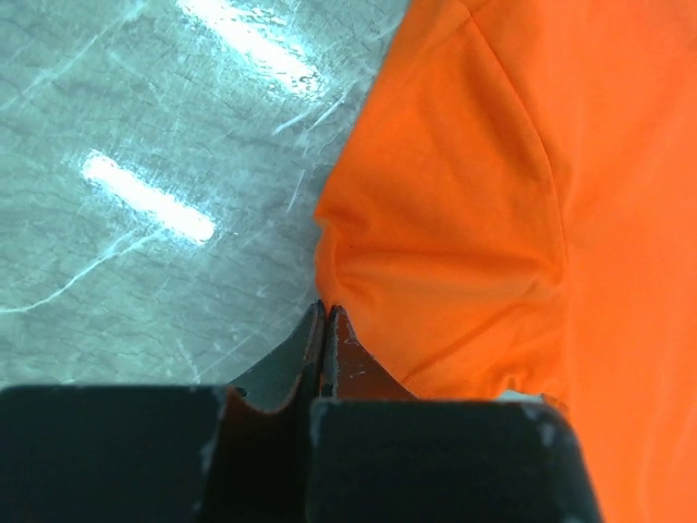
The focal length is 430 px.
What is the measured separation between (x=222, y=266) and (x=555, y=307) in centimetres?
16.7

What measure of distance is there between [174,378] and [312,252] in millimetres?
91

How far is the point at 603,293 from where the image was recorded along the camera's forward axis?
0.231 metres

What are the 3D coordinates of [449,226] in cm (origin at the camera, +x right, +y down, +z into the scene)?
(4.8, -1.8, 19.8)

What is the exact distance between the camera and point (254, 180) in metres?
0.183

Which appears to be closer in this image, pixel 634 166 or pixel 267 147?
pixel 267 147

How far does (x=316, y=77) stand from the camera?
175 mm

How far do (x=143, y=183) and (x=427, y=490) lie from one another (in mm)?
179

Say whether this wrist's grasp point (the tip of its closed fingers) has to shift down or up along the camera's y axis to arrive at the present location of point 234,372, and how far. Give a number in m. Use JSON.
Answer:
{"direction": "down", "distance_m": 0.035}

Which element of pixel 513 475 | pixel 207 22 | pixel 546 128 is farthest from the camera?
pixel 546 128

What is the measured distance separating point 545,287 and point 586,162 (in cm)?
6.3

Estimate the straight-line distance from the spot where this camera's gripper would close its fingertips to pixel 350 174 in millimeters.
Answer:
69

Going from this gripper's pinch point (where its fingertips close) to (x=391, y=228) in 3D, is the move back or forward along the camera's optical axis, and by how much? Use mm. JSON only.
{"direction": "forward", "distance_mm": 46}

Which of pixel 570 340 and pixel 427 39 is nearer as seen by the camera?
pixel 427 39

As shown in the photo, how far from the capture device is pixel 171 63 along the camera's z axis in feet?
0.541

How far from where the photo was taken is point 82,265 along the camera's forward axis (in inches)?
7.17

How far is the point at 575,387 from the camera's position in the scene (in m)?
0.242

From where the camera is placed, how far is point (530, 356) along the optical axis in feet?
0.729

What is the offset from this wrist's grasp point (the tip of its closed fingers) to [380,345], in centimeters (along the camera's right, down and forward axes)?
(2.2, 2.2, 5.9)

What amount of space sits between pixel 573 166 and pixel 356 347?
0.513ft

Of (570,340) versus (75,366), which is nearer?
(75,366)

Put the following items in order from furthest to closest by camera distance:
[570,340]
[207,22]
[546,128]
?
[570,340], [546,128], [207,22]

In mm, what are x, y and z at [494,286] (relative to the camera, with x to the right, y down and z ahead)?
(71, 10, 205)

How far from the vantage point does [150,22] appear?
6.28 inches

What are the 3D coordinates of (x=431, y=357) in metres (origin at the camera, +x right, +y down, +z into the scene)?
(0.043, 0.047, 0.215)

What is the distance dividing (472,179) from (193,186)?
124 millimetres

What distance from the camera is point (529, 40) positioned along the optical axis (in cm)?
17.8
